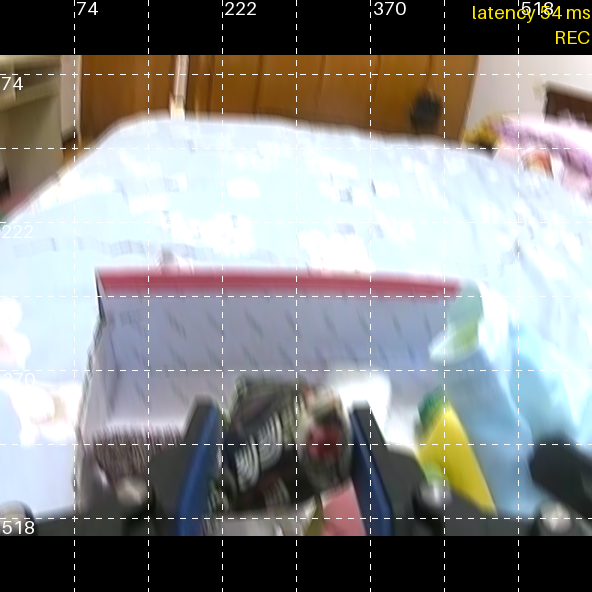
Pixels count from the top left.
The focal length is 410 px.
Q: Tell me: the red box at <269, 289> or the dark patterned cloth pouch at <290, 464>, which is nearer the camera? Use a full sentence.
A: Looking at the red box at <269, 289> and the dark patterned cloth pouch at <290, 464>, the camera sits closer to the dark patterned cloth pouch.
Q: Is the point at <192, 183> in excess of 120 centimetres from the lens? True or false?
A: False.
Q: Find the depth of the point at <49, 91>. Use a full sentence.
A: Seen from the camera, the point at <49, 91> lies at a depth of 160.7 centimetres.
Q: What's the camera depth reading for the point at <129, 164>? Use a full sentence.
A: From the viewpoint of this photo, the point at <129, 164> is 71.7 centimetres away.
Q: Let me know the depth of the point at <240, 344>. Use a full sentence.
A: Measured from the camera, the point at <240, 344> is 28.9 centimetres away.
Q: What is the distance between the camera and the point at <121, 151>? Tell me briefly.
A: The camera depth at the point at <121, 151> is 80.7 centimetres.
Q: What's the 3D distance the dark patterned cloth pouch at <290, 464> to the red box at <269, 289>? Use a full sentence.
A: The distance from the dark patterned cloth pouch at <290, 464> to the red box at <269, 289> is 16.8 centimetres.
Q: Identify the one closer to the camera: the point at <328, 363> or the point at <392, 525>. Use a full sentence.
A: Of the point at <328, 363> and the point at <392, 525>, the camera is closer to the point at <392, 525>.
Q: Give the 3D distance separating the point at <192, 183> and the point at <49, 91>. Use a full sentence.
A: As the crow flies, the point at <192, 183> to the point at <49, 91> is 166.5 centimetres.
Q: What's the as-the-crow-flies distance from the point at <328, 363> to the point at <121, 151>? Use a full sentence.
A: The real-world distance between the point at <328, 363> and the point at <121, 151> is approximately 73.6 centimetres.
